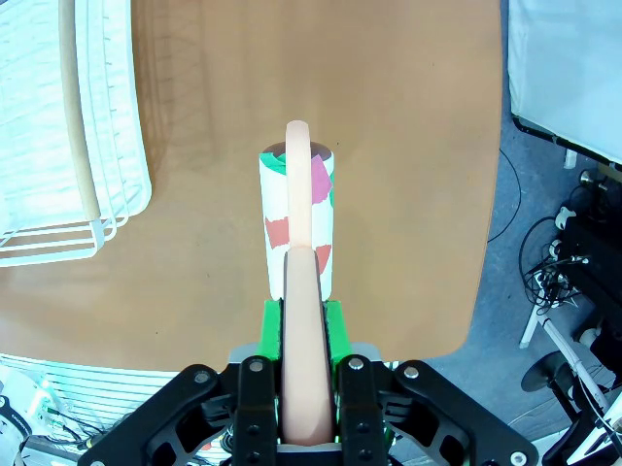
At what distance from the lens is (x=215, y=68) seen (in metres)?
0.33

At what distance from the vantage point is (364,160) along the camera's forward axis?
0.37 m

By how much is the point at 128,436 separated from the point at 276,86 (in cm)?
33.5

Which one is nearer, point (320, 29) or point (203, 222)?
point (320, 29)

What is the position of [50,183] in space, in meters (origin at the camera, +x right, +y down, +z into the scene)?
(-0.342, -0.073, 0.368)

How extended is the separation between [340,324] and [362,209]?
27.4cm

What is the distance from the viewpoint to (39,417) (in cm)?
58.5

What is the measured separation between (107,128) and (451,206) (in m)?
0.41

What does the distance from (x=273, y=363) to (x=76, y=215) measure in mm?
408

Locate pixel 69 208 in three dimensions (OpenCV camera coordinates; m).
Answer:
(-0.315, -0.041, 0.383)

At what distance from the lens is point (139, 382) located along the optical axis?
0.63 m

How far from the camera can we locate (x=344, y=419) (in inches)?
3.36

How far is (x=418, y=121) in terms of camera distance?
1.156ft

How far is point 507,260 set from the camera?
1389 mm

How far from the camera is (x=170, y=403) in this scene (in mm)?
90

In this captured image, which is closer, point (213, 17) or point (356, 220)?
point (213, 17)

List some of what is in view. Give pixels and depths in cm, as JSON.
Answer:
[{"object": "lint roller", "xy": [298, 221], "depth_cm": 17.7}, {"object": "table", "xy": [389, 116], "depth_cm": 35.1}]

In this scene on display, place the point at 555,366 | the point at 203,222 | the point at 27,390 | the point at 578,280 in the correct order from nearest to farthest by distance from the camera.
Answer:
the point at 203,222, the point at 27,390, the point at 578,280, the point at 555,366
